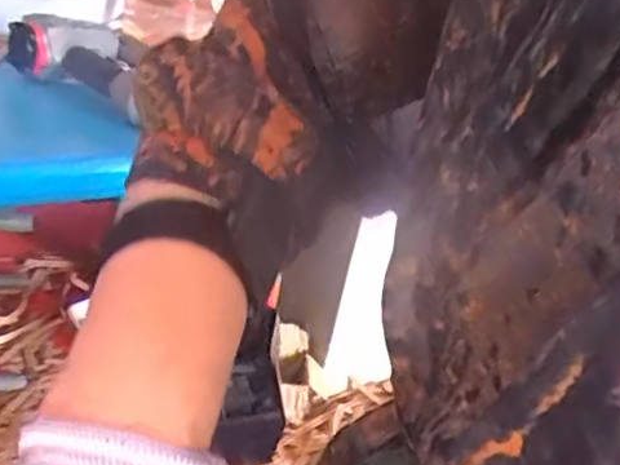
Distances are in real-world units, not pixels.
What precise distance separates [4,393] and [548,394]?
3.378ft

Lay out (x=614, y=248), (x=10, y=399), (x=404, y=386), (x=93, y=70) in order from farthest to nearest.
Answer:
(x=10, y=399) → (x=93, y=70) → (x=404, y=386) → (x=614, y=248)

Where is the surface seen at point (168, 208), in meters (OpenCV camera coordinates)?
(-0.051, -0.009, 0.271)

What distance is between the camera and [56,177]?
625mm

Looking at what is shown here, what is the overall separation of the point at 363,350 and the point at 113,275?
3.222ft

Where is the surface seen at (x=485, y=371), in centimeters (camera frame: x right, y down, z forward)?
(4.6, 3.7, 20.4)

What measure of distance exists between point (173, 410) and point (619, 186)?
134mm

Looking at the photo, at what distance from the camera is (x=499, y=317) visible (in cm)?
20.0

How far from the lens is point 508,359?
19.7 centimetres

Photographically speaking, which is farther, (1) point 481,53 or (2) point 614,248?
(1) point 481,53

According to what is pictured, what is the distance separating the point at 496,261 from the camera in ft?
0.66

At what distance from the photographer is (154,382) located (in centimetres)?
22.4

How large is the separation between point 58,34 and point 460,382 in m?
0.69

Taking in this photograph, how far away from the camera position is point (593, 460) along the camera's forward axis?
167 mm

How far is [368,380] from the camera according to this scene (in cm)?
124.3

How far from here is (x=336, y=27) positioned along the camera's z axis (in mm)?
293

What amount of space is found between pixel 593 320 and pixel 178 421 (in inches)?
4.66

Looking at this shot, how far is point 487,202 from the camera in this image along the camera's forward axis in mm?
209

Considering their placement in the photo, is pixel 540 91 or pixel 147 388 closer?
pixel 540 91

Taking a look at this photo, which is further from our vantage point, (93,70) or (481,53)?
(93,70)

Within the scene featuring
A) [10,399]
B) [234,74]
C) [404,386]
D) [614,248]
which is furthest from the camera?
[10,399]

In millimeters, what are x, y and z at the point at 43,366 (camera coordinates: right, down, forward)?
(-408, 205, 1129)

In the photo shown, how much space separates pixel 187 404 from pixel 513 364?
94 millimetres
